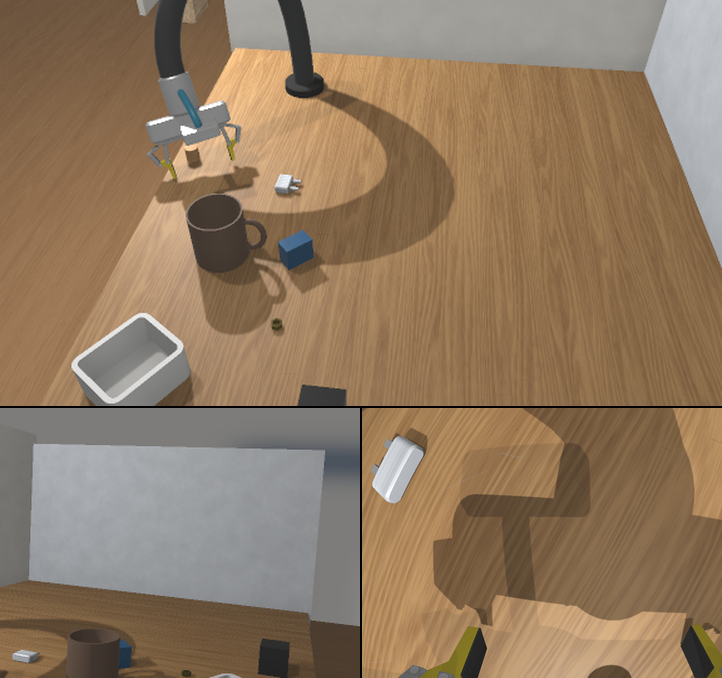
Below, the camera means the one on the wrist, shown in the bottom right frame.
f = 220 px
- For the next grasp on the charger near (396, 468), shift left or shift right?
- Looks like left.
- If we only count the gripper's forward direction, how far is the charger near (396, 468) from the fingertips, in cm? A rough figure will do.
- Still 5 centimeters.
